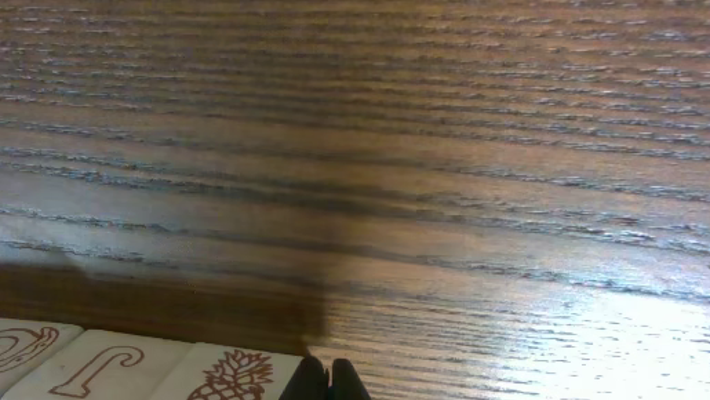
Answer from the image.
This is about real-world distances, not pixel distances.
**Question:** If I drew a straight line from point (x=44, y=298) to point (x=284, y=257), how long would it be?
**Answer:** approx. 7.1 centimetres

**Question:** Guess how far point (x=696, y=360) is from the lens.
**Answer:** approx. 10.0 centimetres

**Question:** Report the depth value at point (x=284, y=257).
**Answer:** approx. 10.5 centimetres

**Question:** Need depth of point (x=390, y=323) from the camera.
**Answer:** approx. 10.6 centimetres

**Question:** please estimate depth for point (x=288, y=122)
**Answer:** approx. 9.8 centimetres

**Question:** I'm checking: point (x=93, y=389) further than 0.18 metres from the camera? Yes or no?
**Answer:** no

